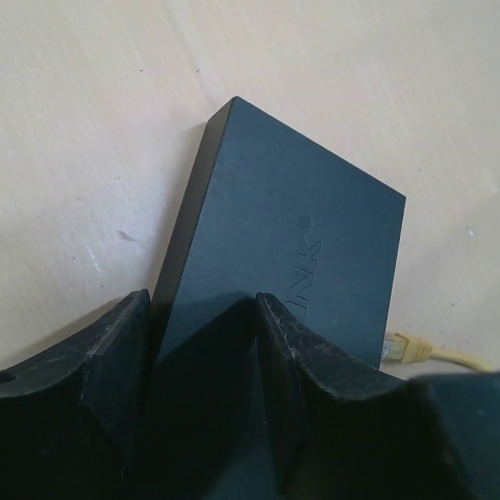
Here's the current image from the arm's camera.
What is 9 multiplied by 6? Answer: It is 54.
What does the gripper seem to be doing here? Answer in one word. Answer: Grasping
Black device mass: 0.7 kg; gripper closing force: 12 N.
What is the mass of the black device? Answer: The black device has a mass of 0.7 kg.
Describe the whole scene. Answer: A flat black device with raised lettering on its top lies on a pale, light wood-like surface. Dark gripper fingers reach in from the bottom of the view, and a yellowish cable with a clear plug runs off to the right.
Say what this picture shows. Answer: Dark gripper fingers are around a flat black box-shaped device with a yellowish cable plugged in at its side.
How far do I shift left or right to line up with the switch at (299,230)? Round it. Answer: right: 4 centimeters
